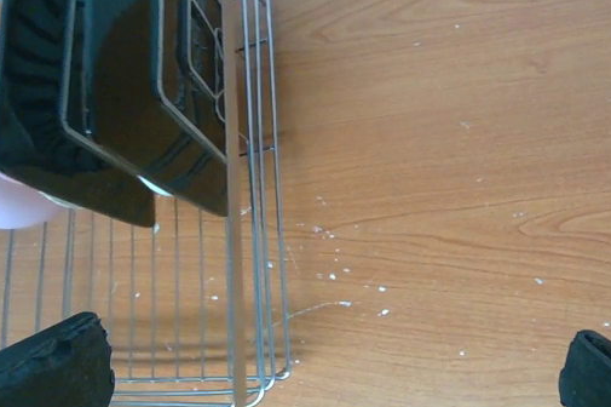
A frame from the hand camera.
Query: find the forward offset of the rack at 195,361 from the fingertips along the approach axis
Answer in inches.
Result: About 9.6 in.
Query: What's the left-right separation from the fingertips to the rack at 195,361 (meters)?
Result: Maybe 0.135 m to the left.
